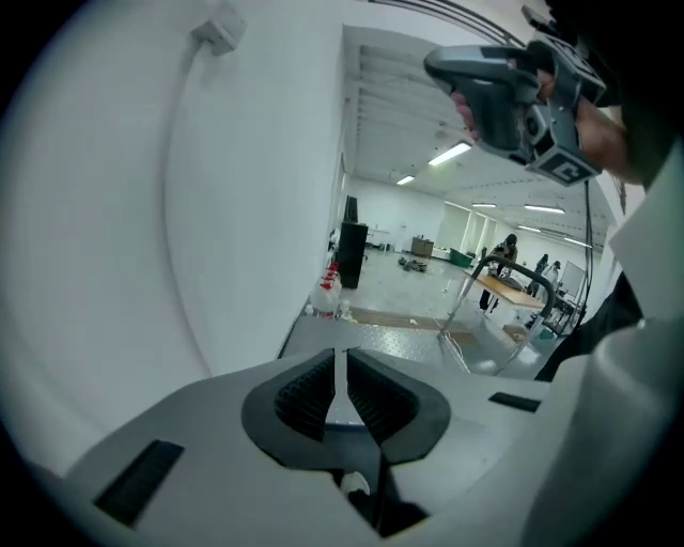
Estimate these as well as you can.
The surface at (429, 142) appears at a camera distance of 238.0 centimetres.
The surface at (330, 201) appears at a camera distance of 193.1 centimetres.
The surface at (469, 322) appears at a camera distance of 215.3 centimetres.
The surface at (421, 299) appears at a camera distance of 269.4 centimetres.
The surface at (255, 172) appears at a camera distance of 37.5 centimetres.
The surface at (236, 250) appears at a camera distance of 37.9 centimetres.
